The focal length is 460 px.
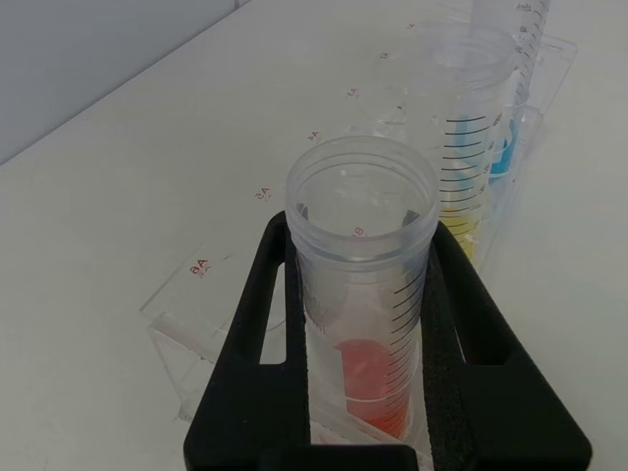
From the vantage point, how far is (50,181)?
26.4 centimetres

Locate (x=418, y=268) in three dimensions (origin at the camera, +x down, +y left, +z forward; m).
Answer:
(0.008, -0.024, 0.106)

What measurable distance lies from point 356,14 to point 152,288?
32.0cm

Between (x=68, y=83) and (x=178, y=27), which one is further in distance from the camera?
(x=178, y=27)

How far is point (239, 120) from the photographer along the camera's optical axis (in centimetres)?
31.0

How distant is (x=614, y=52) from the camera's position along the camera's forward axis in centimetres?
40.0

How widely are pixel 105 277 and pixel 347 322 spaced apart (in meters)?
0.158

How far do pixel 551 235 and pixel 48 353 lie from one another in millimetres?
261

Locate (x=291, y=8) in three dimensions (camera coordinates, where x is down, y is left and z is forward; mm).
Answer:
(-206, 21, 418)

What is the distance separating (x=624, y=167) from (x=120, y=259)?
1.029ft

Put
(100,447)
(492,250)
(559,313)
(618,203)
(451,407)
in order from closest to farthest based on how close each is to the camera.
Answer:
1. (451,407)
2. (100,447)
3. (559,313)
4. (492,250)
5. (618,203)

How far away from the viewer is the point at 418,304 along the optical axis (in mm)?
115

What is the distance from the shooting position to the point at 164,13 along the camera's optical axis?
340 millimetres

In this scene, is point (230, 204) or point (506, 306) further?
point (230, 204)

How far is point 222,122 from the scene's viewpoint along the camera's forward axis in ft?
1.009

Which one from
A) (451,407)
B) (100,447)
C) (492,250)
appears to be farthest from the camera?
(492,250)

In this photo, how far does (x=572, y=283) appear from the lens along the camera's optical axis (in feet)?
0.774

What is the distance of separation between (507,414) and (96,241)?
8.79 inches

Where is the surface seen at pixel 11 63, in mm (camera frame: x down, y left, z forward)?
(-95, 168, 253)

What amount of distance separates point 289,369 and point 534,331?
17.8cm

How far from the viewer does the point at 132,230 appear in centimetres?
24.5

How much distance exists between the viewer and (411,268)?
0.340ft

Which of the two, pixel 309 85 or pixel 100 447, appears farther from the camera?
pixel 309 85
